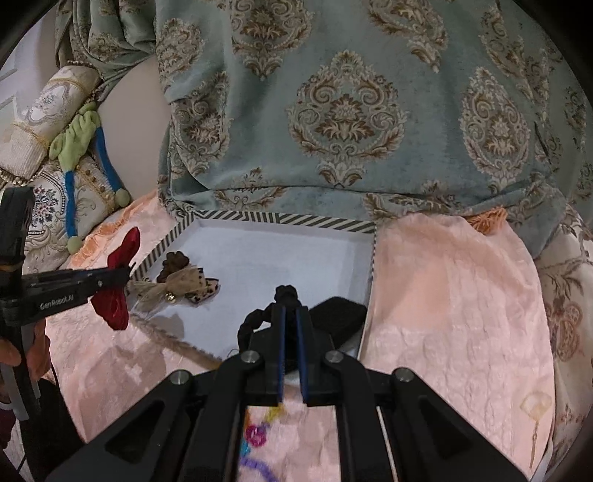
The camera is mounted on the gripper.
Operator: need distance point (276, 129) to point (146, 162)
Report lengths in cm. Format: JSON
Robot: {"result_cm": 50.4}
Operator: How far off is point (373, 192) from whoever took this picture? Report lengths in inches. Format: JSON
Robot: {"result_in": 14.1}
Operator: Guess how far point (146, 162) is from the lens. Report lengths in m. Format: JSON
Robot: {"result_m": 0.605}
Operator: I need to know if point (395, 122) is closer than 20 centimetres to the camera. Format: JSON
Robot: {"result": false}
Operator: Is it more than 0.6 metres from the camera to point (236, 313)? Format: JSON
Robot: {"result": false}
